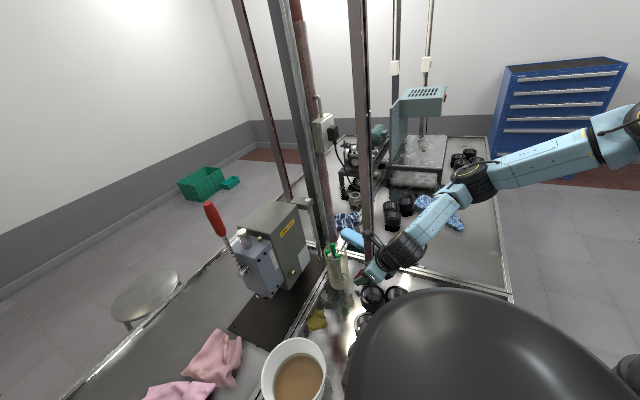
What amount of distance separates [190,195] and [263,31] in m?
2.43

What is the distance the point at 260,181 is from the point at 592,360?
3.21 m

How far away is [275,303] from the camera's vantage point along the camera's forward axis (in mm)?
723

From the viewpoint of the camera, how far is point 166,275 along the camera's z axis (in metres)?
1.28

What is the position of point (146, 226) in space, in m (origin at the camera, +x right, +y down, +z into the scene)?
(-1.983, 0.303, 2.687)

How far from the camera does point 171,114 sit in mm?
3045

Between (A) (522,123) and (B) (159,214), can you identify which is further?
(B) (159,214)

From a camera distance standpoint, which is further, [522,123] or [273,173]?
[273,173]

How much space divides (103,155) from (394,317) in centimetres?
332.0

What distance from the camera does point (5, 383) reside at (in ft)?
4.67

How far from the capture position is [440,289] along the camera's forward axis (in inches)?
11.68

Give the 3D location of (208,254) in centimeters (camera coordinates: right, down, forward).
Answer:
(-100.8, 49.3, 212.5)

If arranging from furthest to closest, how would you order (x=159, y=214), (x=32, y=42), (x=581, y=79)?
1. (x=159, y=214)
2. (x=32, y=42)
3. (x=581, y=79)

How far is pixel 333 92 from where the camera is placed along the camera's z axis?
325.1 cm

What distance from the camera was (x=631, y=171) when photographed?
219.6 cm

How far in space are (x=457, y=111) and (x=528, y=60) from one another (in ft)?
2.27

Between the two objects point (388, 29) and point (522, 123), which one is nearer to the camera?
point (522, 123)

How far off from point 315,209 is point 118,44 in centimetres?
317.8

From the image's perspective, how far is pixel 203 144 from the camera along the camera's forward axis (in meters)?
3.50

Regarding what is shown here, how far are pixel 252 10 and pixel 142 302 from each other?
3.62 meters

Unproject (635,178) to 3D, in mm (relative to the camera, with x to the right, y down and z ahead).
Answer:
(2827, -193, 2106)

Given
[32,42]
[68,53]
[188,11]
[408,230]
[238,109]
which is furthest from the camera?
[238,109]

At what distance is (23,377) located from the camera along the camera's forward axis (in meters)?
1.44
